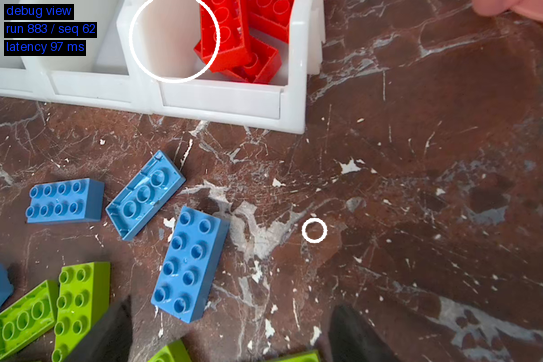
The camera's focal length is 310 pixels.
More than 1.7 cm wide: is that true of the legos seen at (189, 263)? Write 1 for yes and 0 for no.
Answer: 1
